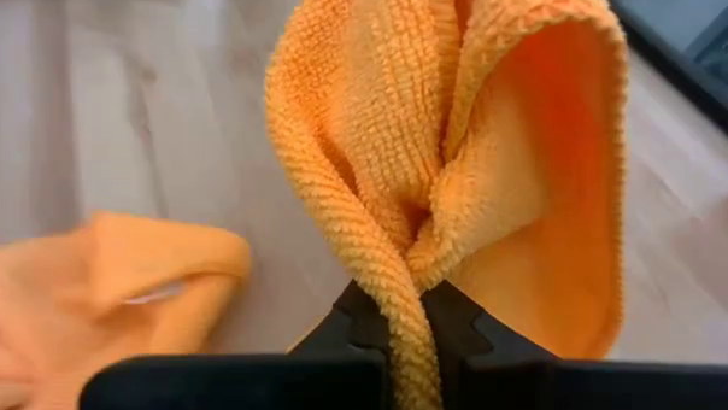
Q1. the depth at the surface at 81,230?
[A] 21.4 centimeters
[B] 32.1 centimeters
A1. A

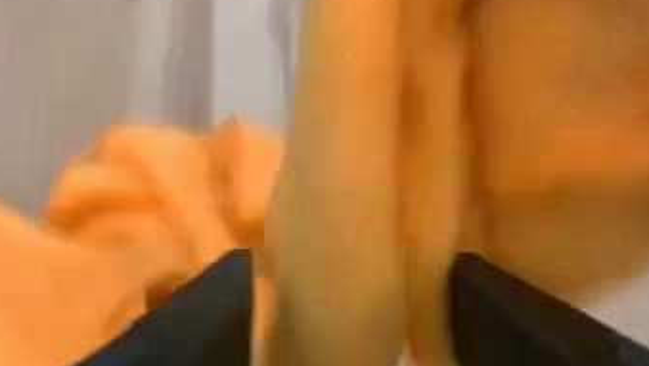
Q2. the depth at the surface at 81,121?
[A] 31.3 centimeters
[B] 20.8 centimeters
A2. A

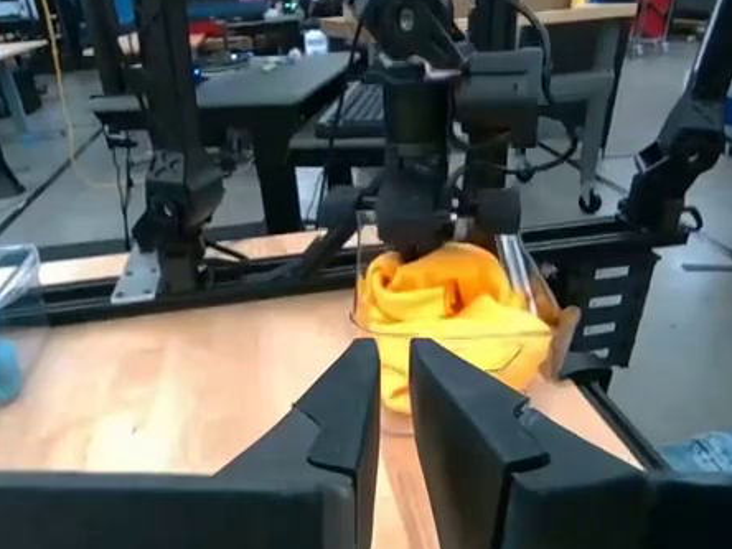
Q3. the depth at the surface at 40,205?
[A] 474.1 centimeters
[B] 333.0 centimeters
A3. B

